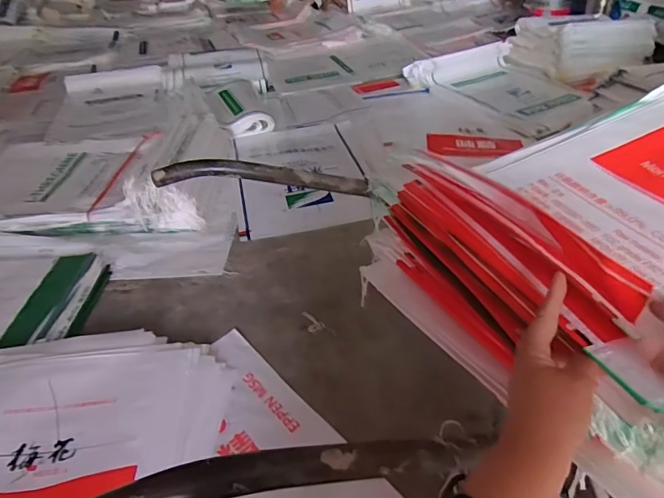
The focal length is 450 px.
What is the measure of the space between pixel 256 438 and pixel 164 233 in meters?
0.803

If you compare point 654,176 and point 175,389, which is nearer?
point 654,176

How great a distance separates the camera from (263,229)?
1457 mm

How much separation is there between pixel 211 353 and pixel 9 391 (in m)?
0.427

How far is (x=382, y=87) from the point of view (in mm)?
2427

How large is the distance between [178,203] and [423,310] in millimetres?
987

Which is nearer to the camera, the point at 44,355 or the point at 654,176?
the point at 654,176

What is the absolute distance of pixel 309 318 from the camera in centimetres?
112.6

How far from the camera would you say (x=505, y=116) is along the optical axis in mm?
1959

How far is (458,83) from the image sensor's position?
7.709ft

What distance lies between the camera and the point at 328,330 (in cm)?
110.2

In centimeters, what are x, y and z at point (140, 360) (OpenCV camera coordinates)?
(-43.4, 25.2, 102.7)

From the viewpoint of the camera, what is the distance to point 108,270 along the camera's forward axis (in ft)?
4.263

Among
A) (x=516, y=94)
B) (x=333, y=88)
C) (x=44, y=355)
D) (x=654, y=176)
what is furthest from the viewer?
(x=333, y=88)

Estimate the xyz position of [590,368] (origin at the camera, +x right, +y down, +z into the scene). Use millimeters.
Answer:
(217, 100, 381)

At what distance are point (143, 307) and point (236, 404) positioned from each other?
423mm

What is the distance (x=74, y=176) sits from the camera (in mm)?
1617

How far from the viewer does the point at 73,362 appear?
1025mm

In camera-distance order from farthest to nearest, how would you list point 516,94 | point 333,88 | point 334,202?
point 333,88 > point 516,94 > point 334,202

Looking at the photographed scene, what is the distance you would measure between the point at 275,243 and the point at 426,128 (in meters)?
0.915

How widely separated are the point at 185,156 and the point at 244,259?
46.6 cm

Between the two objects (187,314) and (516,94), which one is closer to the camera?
(187,314)

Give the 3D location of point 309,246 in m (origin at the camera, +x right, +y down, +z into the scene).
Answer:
(-0.068, -0.008, 1.353)
